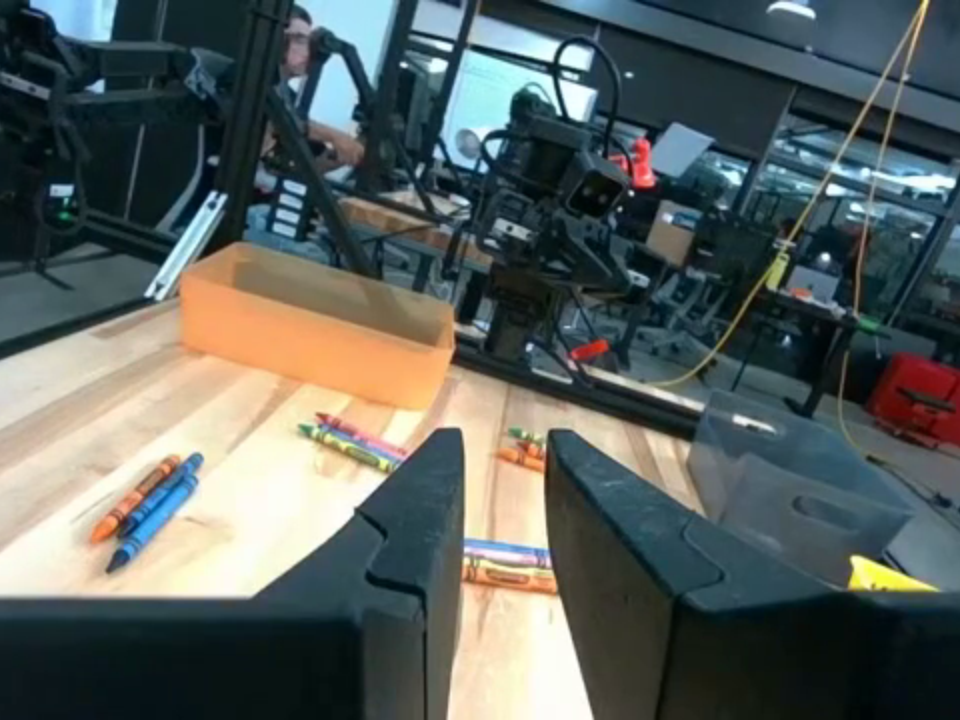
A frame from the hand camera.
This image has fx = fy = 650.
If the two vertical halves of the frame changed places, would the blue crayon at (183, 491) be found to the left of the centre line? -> No.
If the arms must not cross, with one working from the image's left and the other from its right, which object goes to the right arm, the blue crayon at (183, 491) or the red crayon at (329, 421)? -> The red crayon.
